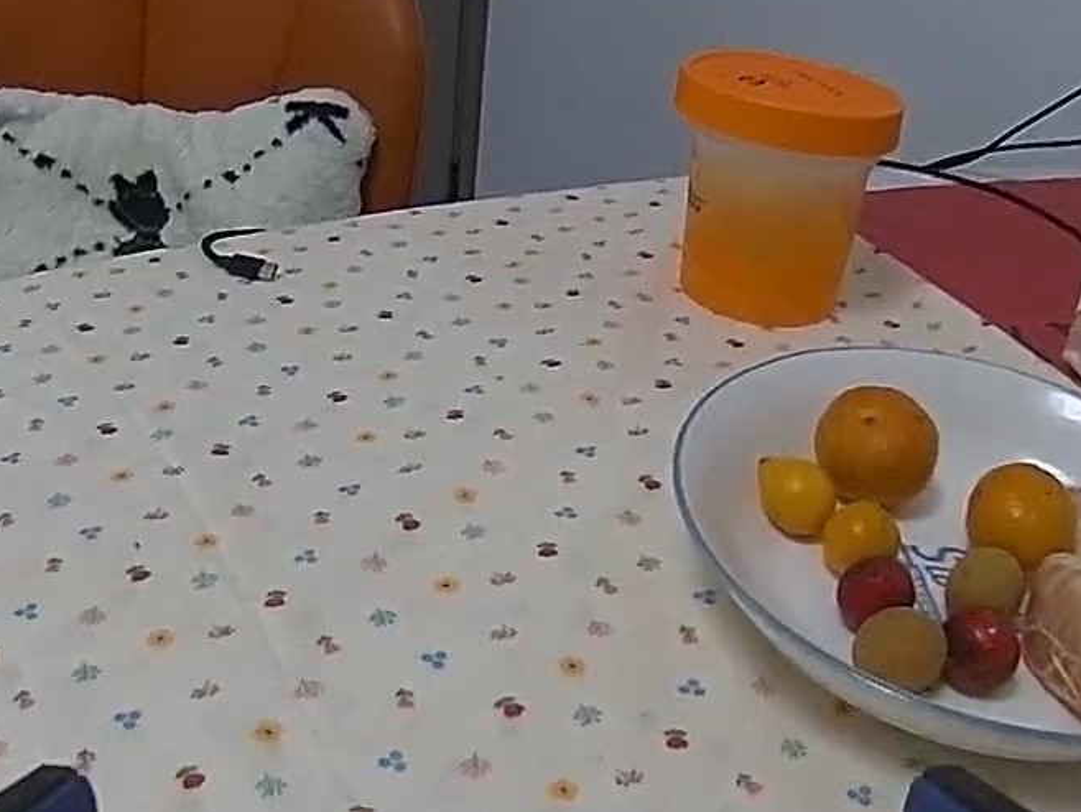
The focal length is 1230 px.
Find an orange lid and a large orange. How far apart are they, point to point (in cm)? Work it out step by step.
Orange lid: pixel (787, 102), depth ~ 48.2 cm
Large orange: pixel (879, 445), depth ~ 39.2 cm
Difference in the image plane ~ 14.5 cm
Depth difference = 48.2 - 39.2 = 9.0 cm
Total distance = sqrt(difference in the image plane**2 + depth difference**2) = sqrt(14.5**2 + 9.0**2) = 17.1 cm
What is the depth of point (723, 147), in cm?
50.4
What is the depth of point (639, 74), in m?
1.555
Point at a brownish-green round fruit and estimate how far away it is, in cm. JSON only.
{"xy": [897, 646], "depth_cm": 32.3}
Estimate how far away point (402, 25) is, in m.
0.877
